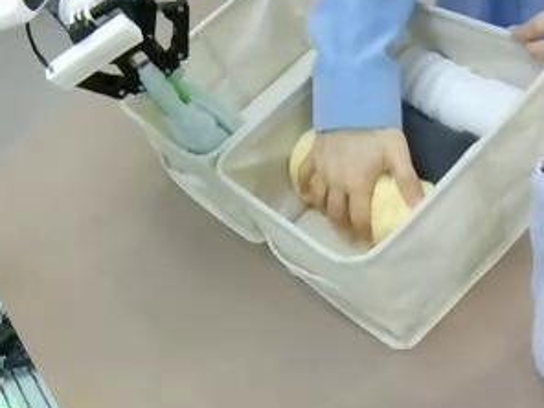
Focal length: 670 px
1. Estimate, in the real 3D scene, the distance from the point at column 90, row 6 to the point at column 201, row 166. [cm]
23.3 centimeters.
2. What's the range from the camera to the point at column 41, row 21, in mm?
3920 millimeters.
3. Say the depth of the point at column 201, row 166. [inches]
26.7 inches.
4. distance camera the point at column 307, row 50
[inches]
36.8 inches.
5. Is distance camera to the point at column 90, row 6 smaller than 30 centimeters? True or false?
False.
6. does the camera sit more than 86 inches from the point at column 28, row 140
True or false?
False.
